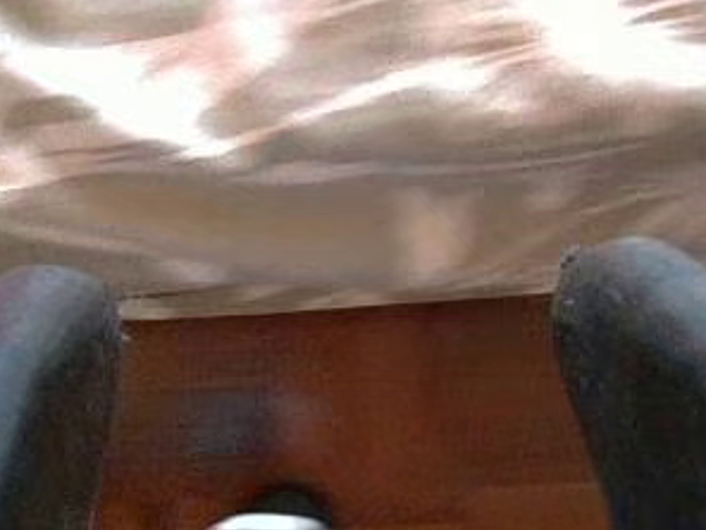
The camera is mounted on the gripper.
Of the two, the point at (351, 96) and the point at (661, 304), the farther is the point at (351, 96).
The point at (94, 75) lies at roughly 27.9 centimetres from the camera.
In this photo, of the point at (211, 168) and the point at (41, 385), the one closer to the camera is the point at (41, 385).
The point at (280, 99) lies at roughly 29.1 centimetres from the camera.
